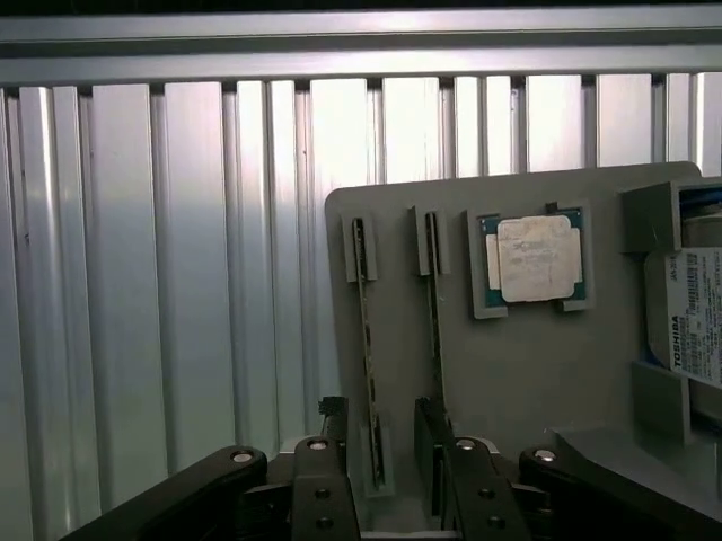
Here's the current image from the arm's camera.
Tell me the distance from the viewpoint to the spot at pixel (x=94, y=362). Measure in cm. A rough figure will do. 25 cm
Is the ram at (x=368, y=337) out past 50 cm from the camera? no
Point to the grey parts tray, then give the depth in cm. (x=531, y=372), 24 cm
